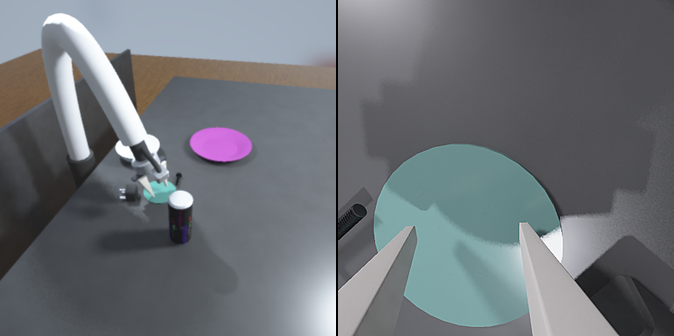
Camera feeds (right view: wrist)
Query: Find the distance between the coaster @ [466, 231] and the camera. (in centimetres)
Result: 12.7
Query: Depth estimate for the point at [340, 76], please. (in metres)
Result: 0.125
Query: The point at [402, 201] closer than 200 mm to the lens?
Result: Yes
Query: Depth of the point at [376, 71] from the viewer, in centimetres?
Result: 12.2
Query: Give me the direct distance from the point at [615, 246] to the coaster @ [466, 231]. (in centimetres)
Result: 6.9
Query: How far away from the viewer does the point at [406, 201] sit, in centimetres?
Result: 12.9
